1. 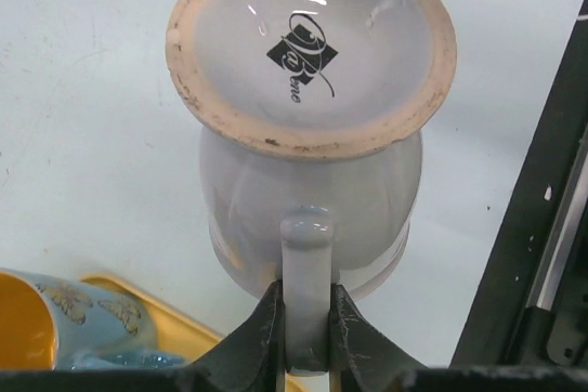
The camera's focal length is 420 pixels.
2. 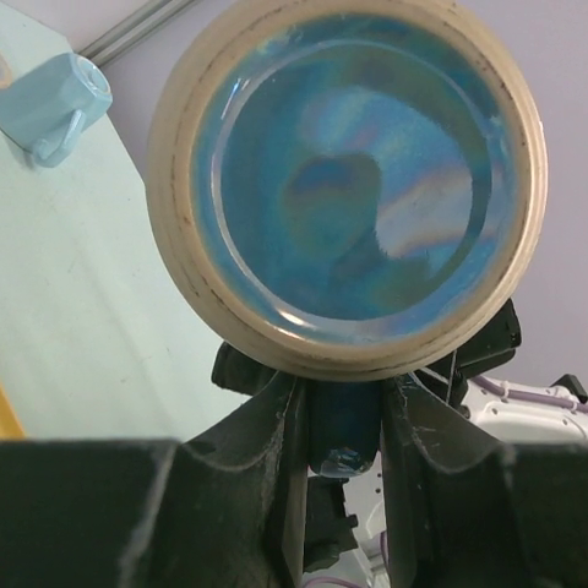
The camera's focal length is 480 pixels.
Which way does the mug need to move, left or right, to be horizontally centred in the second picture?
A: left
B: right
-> B
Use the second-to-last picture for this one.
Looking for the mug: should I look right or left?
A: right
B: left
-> B
